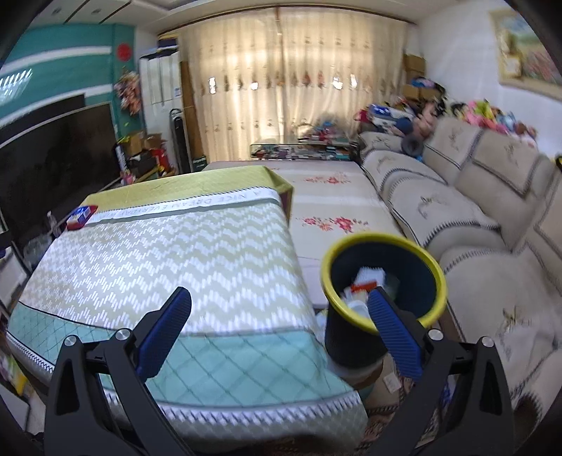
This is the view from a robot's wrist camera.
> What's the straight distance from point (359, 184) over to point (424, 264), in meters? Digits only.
1.604
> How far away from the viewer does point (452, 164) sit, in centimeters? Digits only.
125.4
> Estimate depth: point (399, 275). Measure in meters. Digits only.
0.411
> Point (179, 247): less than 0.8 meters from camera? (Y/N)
Y.
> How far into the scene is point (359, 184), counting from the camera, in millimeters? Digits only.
1823
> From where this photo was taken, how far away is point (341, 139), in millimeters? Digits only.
2448
